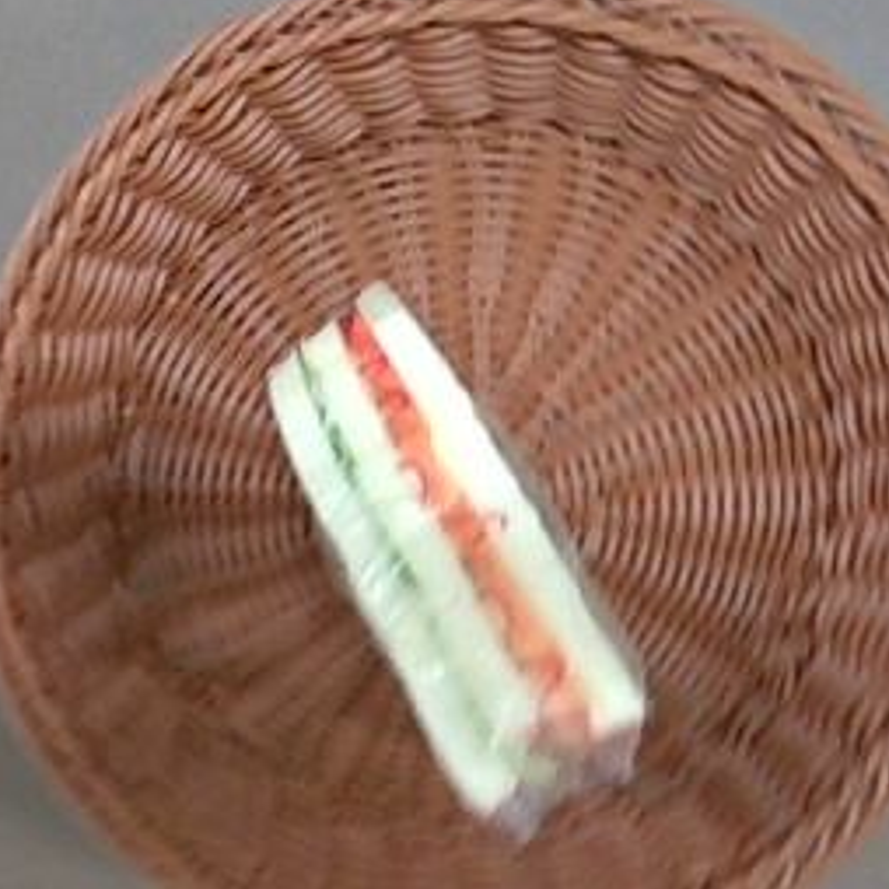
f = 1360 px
<question>In three-dimensional space, how far apart are the basket near (106, 600) and the sandwich near (453, 554)?</question>
<answer>133 mm</answer>
<question>Does the sandwich fit in 33 mm of space side to side? Return a boolean.</question>
<answer>False</answer>
